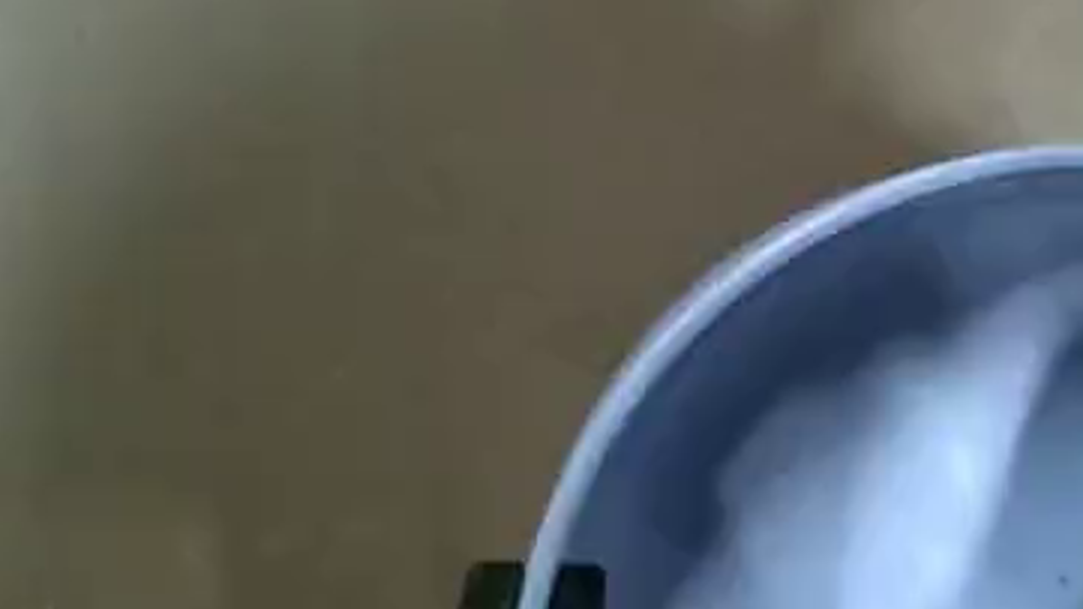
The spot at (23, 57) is 0 mm above the table.
